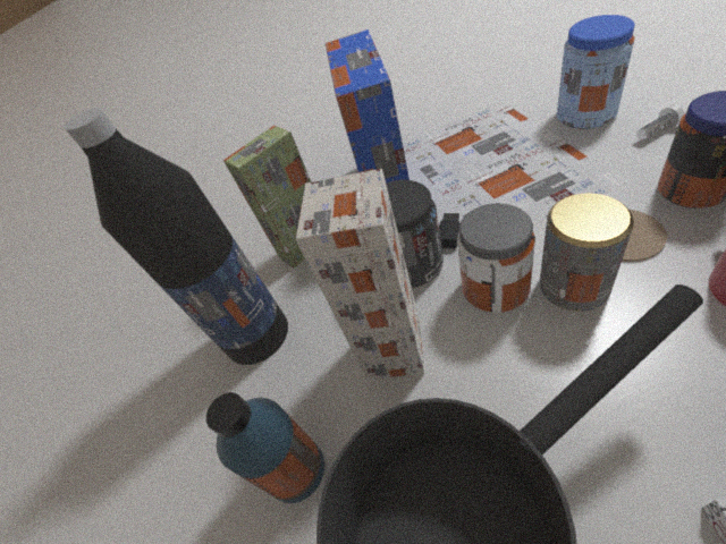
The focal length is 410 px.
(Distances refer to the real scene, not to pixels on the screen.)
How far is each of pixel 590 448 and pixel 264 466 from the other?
0.282 m

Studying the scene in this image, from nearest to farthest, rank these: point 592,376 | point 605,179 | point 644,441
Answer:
1. point 592,376
2. point 644,441
3. point 605,179

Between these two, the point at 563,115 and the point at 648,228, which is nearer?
the point at 648,228

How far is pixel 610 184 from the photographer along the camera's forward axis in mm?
565

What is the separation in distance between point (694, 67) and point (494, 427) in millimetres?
738

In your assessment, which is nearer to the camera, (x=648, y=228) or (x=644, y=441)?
(x=644, y=441)

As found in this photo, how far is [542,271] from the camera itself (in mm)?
456

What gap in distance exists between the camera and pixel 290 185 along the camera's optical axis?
0.537m

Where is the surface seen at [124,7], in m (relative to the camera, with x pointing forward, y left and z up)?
(2.226, 1.281, 1.421)

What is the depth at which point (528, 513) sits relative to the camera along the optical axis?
34.4cm

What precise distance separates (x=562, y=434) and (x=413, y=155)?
52.9cm

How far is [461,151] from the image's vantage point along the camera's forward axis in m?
0.692

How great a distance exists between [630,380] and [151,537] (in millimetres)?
490

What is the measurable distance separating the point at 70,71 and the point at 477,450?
2.001 metres

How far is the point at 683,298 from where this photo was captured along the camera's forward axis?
307 millimetres

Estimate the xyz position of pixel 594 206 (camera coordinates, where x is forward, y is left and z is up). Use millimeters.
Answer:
(402, -225, 63)

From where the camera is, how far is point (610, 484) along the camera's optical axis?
34.7cm

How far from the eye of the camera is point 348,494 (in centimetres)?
34.6

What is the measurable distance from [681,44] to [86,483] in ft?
3.678

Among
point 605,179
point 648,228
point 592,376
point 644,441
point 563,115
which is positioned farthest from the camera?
point 563,115

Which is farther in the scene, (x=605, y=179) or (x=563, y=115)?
(x=563, y=115)

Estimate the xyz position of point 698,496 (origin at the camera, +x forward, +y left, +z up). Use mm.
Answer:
(328, -265, -178)

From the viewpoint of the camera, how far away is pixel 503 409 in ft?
1.335
